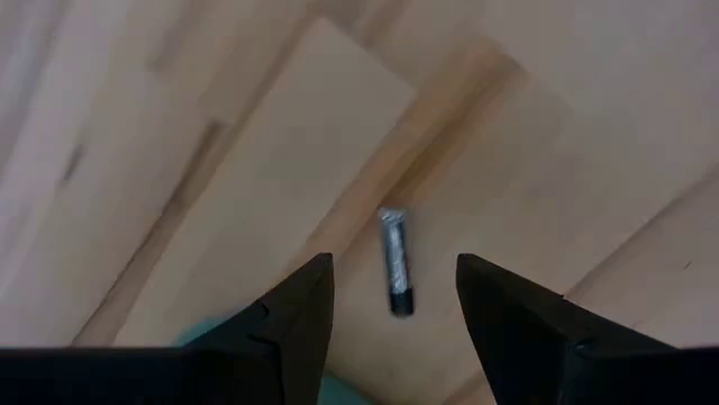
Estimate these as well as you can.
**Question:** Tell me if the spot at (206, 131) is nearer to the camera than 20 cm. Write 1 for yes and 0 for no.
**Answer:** 1

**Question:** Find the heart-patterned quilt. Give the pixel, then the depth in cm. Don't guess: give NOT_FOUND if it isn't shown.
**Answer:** NOT_FOUND

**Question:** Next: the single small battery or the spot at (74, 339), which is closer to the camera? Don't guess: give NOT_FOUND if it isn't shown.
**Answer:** single small battery

